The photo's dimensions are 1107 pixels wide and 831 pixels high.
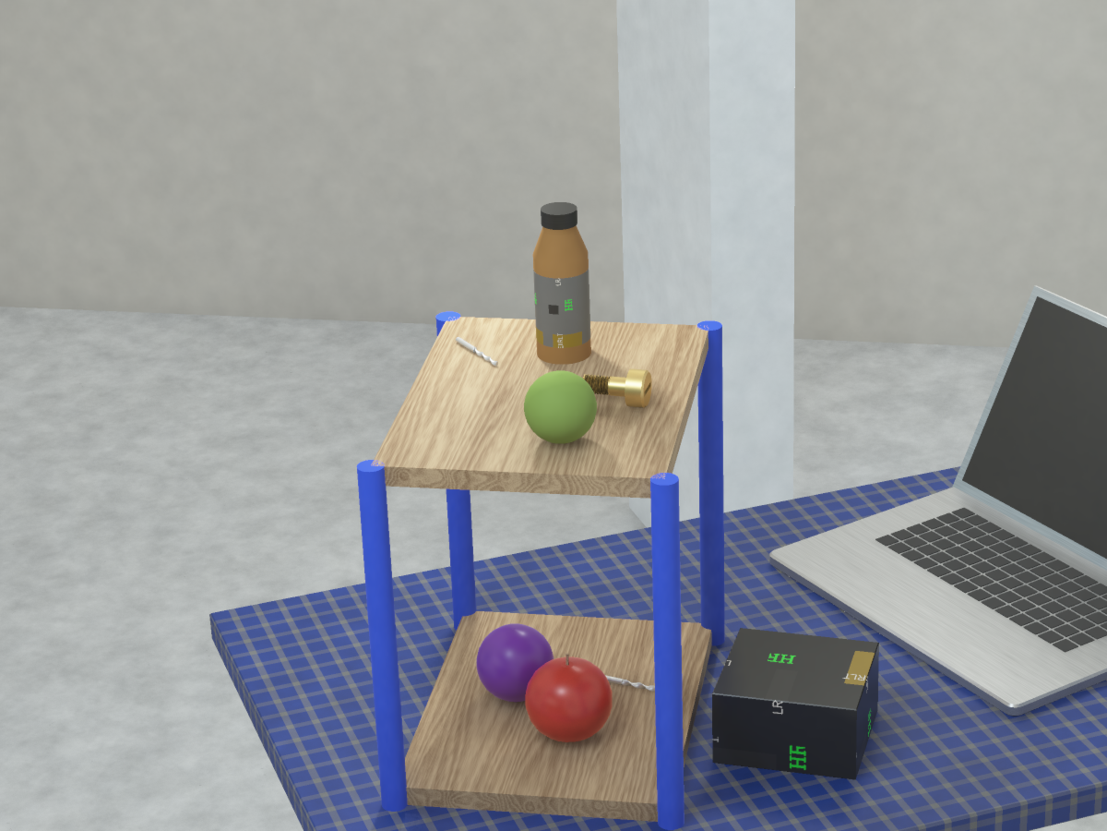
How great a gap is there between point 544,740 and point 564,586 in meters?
0.30

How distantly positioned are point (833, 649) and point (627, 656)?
20.0cm

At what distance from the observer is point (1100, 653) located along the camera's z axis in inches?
92.03

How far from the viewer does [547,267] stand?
2.18 m

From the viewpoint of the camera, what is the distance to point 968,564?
8.175ft

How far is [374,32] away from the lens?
15.939 ft

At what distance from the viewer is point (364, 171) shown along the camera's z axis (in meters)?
4.98

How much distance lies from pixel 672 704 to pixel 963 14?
279.4 cm

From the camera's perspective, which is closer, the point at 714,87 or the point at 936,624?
the point at 936,624

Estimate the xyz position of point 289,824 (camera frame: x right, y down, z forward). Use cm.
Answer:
(-35.4, 54.8, 356.0)

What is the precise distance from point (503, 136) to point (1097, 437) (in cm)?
252.2

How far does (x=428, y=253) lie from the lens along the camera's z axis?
5027mm

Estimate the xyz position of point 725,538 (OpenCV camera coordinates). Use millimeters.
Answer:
(167, 120, 2582)

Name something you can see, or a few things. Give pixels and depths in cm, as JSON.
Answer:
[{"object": "box", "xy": [795, 703], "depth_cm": 217.4}, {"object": "bolt", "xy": [624, 387], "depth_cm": 211.4}]

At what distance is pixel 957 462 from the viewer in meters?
4.47

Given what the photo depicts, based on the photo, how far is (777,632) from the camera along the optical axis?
2.28 metres

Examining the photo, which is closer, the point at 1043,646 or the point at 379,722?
the point at 379,722

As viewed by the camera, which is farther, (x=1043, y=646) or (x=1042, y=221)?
(x=1042, y=221)
